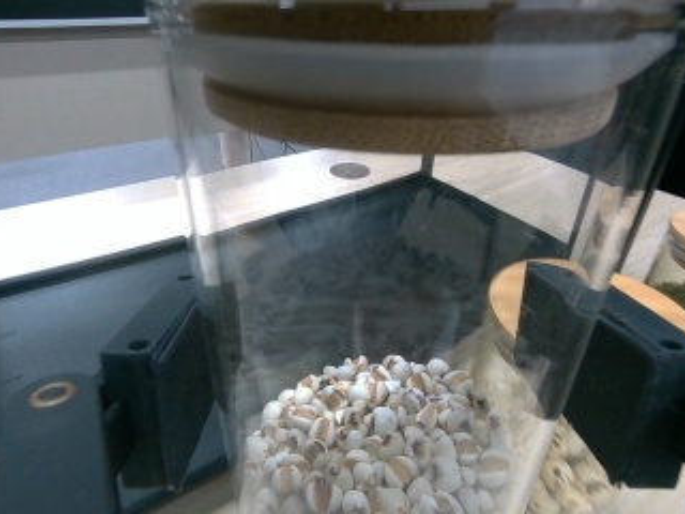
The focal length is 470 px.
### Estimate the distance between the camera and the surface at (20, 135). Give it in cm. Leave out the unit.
162.4

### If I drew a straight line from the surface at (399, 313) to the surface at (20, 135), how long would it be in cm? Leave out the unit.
198.8

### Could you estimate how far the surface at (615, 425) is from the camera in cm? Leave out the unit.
7.5

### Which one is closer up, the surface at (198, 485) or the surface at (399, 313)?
surface at (399, 313)

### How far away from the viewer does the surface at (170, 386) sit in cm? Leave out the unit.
7.1

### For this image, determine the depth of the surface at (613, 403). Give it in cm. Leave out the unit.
7.5

